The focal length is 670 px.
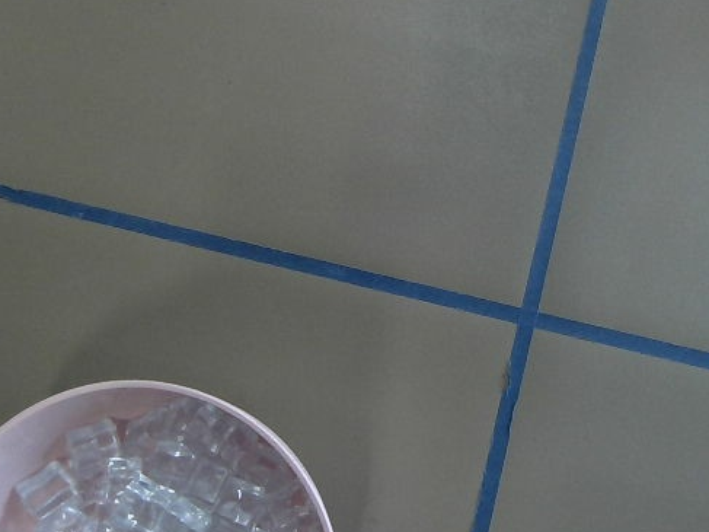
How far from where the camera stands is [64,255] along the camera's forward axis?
0.441 m

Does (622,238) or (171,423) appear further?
(622,238)

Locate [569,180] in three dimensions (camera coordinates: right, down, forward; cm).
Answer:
(13.5, -5.4, 41.5)

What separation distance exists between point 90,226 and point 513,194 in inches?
10.60

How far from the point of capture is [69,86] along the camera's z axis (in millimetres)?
452

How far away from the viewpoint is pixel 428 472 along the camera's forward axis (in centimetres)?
40.6

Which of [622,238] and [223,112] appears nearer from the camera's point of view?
[622,238]

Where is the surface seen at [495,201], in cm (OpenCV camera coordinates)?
(8.9, -4.0, 41.8)

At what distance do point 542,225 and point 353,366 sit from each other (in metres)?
0.147

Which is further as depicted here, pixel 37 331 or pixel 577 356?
pixel 37 331

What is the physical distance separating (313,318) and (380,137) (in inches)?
4.81

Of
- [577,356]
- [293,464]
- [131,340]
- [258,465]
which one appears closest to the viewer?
[293,464]

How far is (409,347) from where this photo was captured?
41.5cm

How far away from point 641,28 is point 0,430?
430 millimetres

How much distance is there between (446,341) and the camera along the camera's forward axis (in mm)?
413

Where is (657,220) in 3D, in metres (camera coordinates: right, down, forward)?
(0.188, -0.028, 0.407)

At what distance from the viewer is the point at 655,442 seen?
1.297 ft

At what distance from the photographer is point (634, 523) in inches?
15.44

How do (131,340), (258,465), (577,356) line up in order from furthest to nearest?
(131,340) → (577,356) → (258,465)

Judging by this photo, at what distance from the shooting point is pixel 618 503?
0.394m

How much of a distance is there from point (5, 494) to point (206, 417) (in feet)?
0.381

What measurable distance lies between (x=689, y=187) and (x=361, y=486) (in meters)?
0.274

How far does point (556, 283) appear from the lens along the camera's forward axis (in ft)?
1.344
